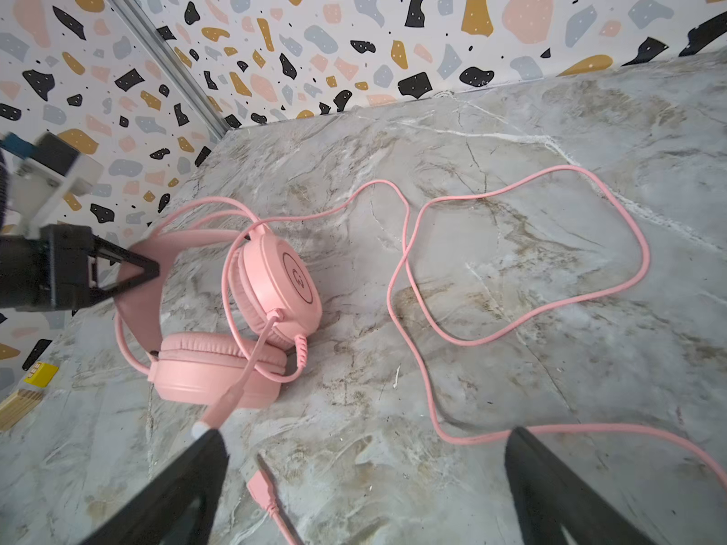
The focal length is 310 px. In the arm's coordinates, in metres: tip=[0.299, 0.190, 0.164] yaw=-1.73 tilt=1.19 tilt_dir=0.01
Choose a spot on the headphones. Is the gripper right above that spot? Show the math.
Headphones: pixel (198, 364)
Spot straight below the gripper: (451, 494)
Error right in the image: about -0.163 m
Error up in the image: about 0.077 m
Image right, in the arm's axes = (cos(yaw), sin(yaw)) = (cos(-1.73), sin(-1.73)) = (-0.159, -0.987)
Image up, in the arm's axes = (-sin(yaw), cos(yaw)) = (0.987, -0.159)
Move = error right * image right + error up * image up = -0.163 * (-0.159, -0.987) + 0.077 * (0.987, -0.159) = (0.102, 0.149) m
Target = tip + move = (0.299, 0.190) + (0.102, 0.149) = (0.401, 0.339) m
Distance to move = sqrt(0.102^2 + 0.149^2) = 0.181 m
Lined up (within 0.02 m)? 0.181 >= 0.02, so no
